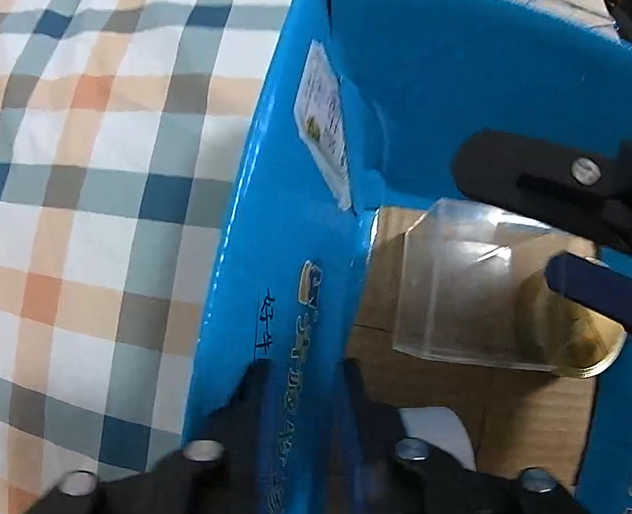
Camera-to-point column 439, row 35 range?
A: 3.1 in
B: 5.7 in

B: 5.7 in

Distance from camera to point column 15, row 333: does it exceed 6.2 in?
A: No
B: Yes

B: Yes

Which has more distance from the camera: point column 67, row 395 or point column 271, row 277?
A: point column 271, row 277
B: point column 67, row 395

B: point column 67, row 395

